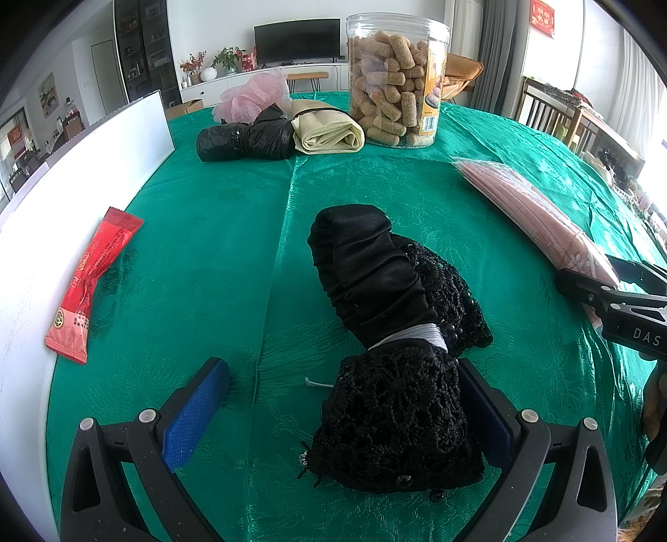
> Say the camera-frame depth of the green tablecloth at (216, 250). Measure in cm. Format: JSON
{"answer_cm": 15.0}
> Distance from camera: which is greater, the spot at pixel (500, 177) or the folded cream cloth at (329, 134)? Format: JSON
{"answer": "folded cream cloth at (329, 134)"}
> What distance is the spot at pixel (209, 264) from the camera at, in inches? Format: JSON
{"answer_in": 5.7}
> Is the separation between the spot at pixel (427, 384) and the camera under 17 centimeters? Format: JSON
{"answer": true}
